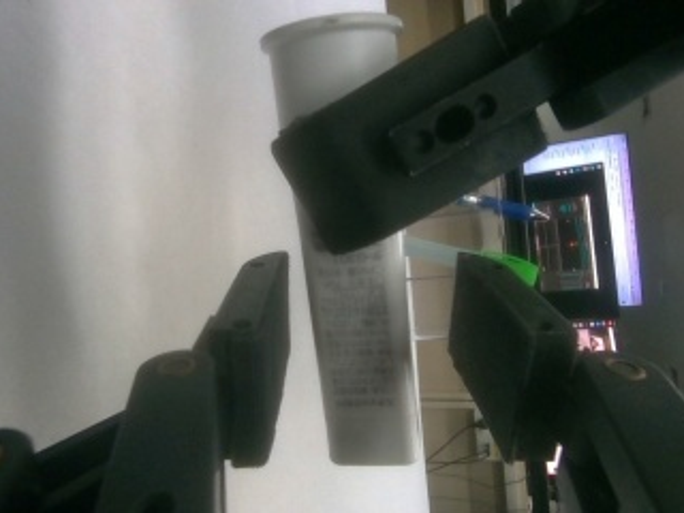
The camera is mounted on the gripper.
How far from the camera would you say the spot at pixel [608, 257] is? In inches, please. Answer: That's 62.7 inches.
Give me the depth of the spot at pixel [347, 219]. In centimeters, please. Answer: Looks like 7.8 centimeters.
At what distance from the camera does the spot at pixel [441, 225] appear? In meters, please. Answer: Roughly 0.316 meters from the viewpoint.
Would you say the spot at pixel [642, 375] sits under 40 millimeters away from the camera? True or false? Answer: False
